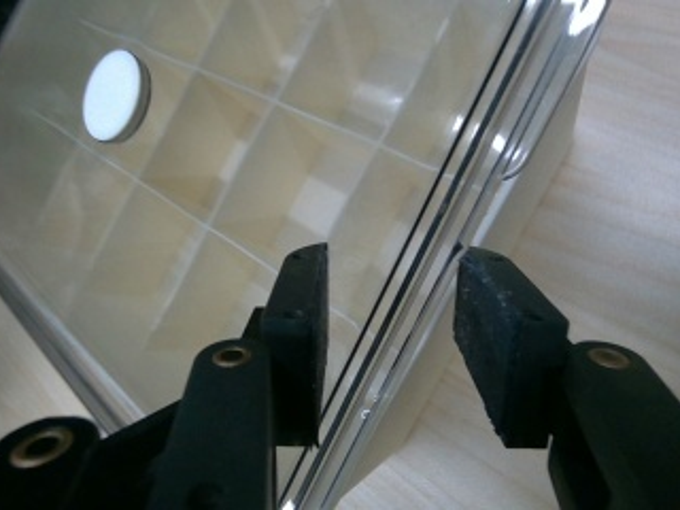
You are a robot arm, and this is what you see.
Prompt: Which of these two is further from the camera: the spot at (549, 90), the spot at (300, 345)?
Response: spot at (549, 90)

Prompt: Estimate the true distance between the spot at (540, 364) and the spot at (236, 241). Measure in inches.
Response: 6.7

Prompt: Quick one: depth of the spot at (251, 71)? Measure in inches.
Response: 10.0

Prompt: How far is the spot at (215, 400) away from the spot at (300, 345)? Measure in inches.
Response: 0.6

